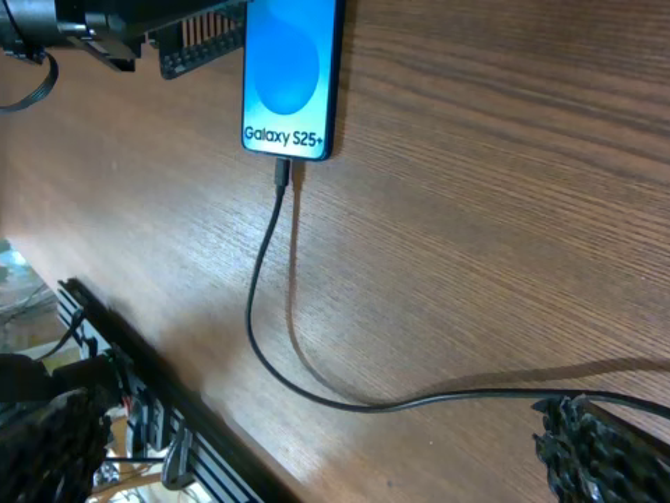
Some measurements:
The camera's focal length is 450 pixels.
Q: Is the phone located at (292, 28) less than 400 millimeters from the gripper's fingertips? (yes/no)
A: Yes
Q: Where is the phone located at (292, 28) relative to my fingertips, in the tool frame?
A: Left by 18 millimeters; up by 81 millimeters; forward by 252 millimeters
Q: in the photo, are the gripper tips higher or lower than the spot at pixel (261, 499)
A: Higher
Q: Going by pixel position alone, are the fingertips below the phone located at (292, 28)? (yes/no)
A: Yes
